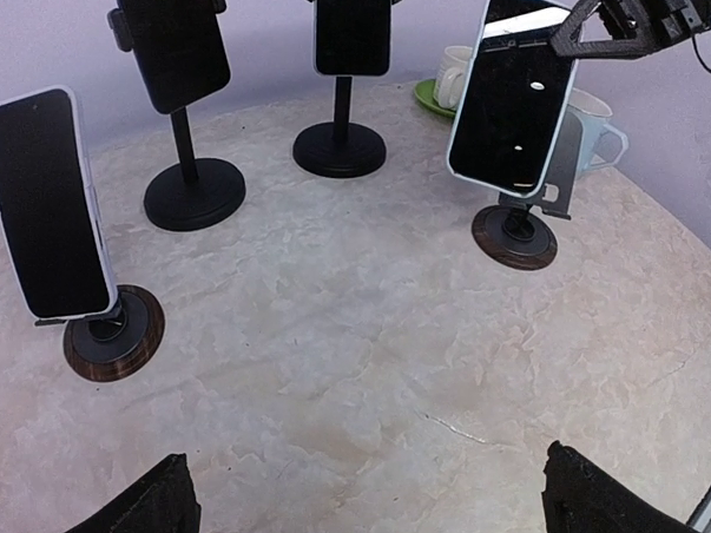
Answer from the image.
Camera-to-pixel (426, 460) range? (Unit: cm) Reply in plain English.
Depth: 25.2 cm.
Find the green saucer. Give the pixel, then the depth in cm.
(428, 98), 61.3 cm
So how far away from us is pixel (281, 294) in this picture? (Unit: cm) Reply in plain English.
About 34.3 cm.
